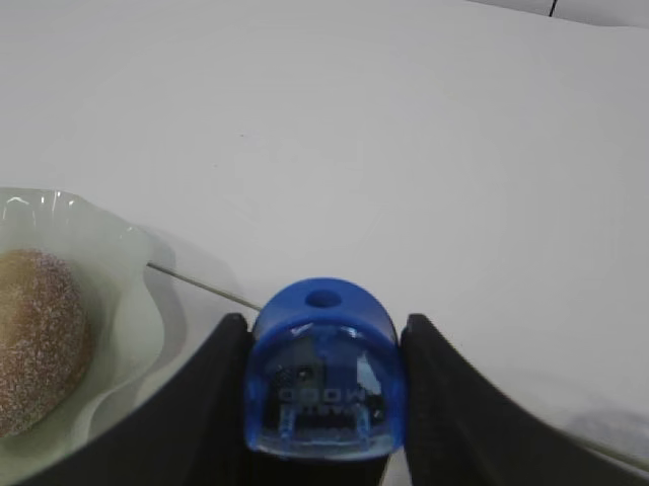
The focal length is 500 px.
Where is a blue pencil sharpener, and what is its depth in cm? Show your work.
Position in the image: (326, 382)
Edge pixels: (325, 278), (325, 459)
Apparent span = 459 - 278 = 181 px
Actual span ≈ 4.0 cm
Depth = focal length × actual span / apparent span = 500 × 4.0 / 181 = 11.0 cm
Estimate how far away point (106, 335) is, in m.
0.296
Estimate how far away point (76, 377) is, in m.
0.275
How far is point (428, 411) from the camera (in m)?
0.091
